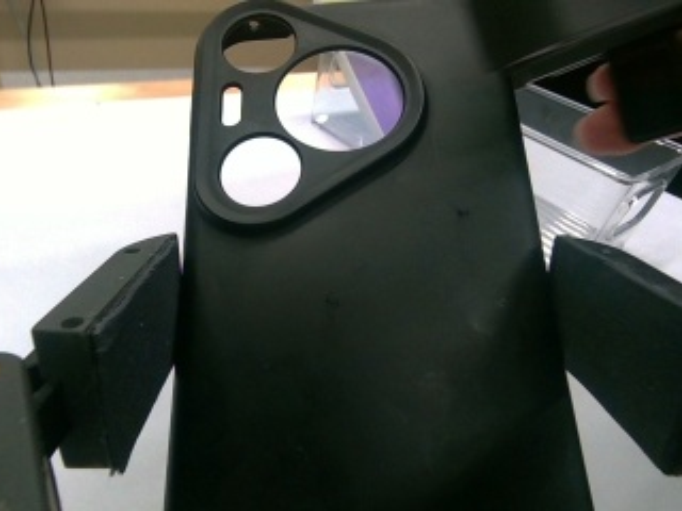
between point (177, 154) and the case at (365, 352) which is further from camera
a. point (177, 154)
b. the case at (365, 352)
a. point (177, 154)
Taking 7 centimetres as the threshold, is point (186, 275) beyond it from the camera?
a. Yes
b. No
a. Yes
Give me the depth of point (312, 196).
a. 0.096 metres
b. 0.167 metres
a. 0.096 metres
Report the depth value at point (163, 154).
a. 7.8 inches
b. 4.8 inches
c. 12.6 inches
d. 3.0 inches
c. 12.6 inches
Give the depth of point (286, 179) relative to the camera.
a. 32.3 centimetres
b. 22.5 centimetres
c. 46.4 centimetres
a. 32.3 centimetres
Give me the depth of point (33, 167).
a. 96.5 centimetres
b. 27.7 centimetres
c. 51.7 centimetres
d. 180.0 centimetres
b. 27.7 centimetres
